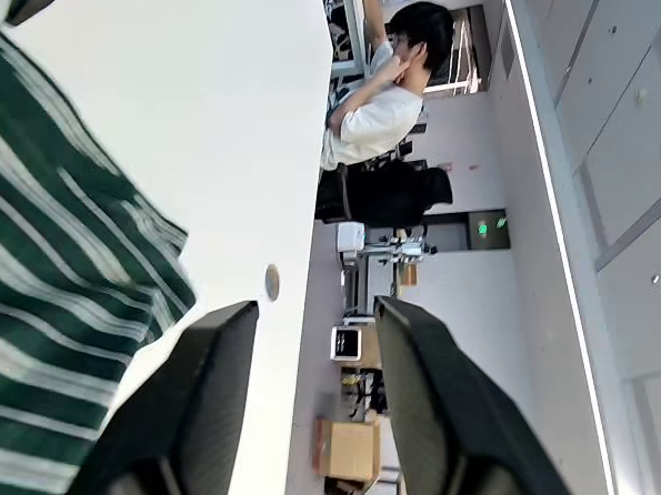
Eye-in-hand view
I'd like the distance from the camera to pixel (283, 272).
476 millimeters
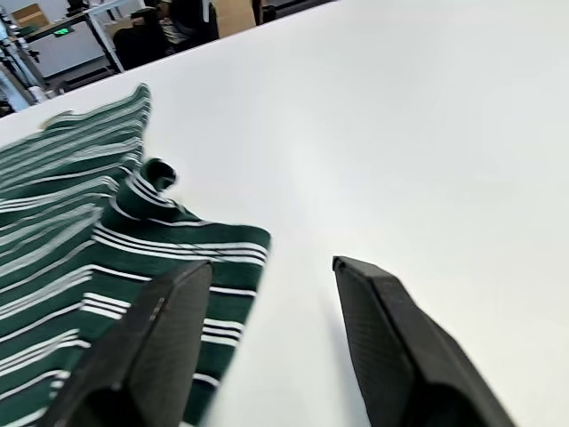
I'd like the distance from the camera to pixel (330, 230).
152 millimeters
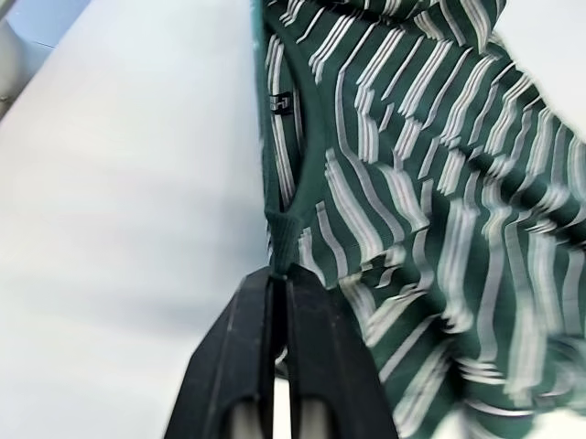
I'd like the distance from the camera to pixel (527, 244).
191 millimeters
